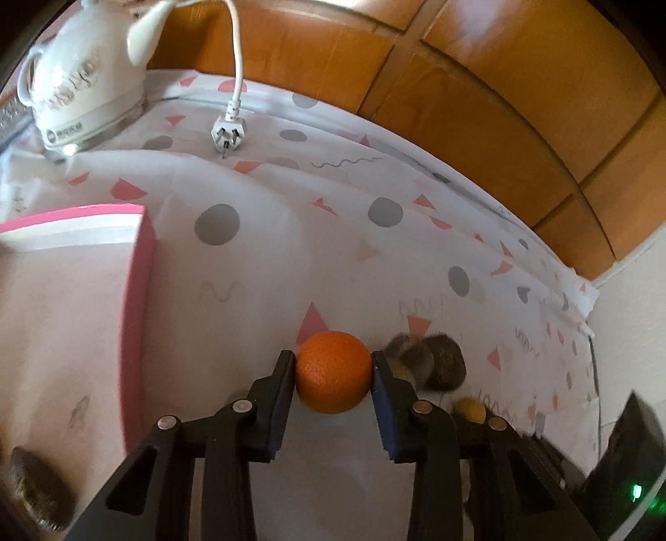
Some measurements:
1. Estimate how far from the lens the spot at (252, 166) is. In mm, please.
I'd say 180 millimetres.
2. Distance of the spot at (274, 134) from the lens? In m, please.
It's about 0.227 metres away.
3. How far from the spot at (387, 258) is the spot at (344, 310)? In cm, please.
approx 6.5 centimetres
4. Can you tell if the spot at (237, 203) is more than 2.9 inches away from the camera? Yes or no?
yes
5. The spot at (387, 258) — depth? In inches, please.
Looks like 7.8 inches.
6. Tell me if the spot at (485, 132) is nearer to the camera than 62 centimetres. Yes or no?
yes
